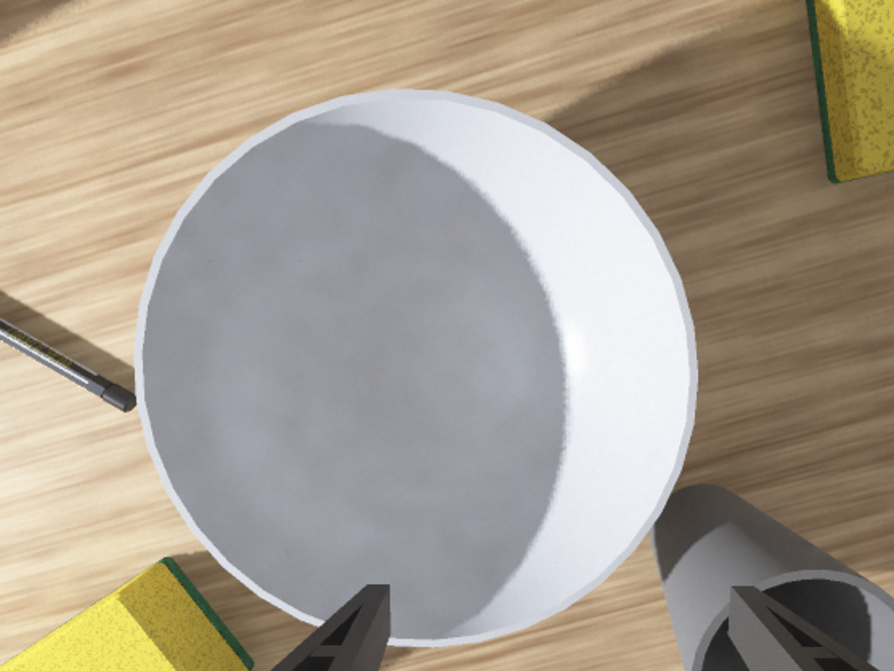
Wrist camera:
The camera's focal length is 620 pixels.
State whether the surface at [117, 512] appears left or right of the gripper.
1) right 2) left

2)

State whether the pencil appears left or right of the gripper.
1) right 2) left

2)

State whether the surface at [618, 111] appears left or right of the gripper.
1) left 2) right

2)

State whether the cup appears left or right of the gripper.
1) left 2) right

2)

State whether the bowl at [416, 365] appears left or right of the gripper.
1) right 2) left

2)

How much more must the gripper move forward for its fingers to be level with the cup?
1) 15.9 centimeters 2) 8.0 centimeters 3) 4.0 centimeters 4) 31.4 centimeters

2)

